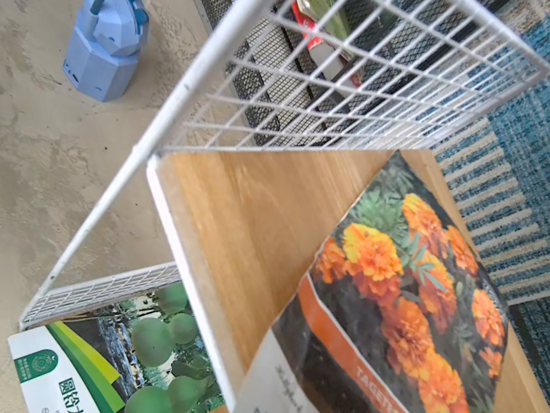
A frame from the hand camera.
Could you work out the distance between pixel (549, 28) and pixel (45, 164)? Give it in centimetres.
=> 44.9 cm
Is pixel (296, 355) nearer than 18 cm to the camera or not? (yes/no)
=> Yes
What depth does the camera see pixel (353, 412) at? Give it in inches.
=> 4.0 in
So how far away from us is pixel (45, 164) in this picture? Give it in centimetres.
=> 33.5 cm
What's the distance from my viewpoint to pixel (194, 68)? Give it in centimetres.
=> 9.0 cm
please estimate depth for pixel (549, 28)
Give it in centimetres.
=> 33.6 cm
